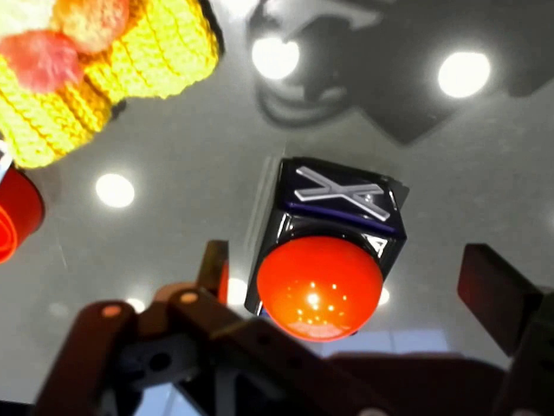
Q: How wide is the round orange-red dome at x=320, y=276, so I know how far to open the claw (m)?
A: 0.083
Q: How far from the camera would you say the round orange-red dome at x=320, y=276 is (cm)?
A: 27.7
